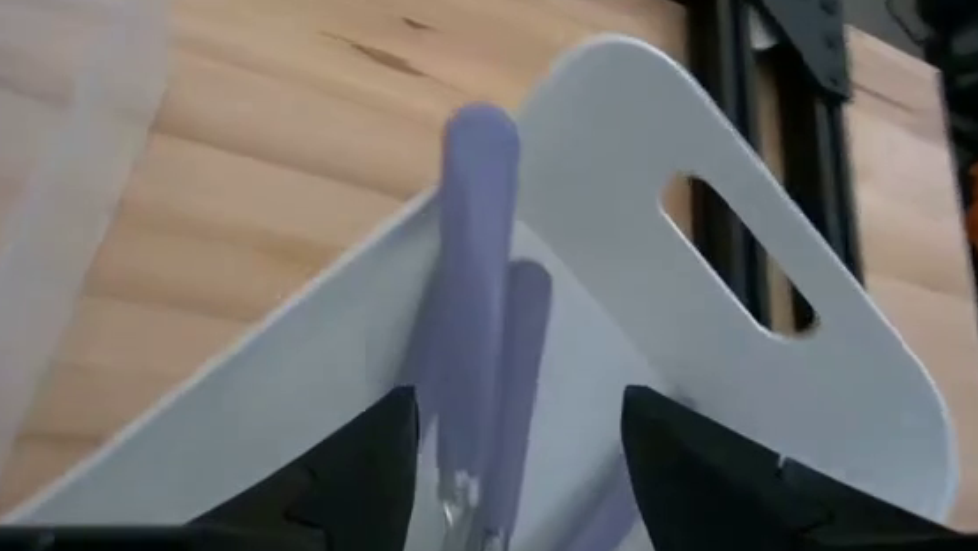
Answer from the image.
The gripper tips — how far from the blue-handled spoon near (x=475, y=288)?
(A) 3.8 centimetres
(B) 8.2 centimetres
A
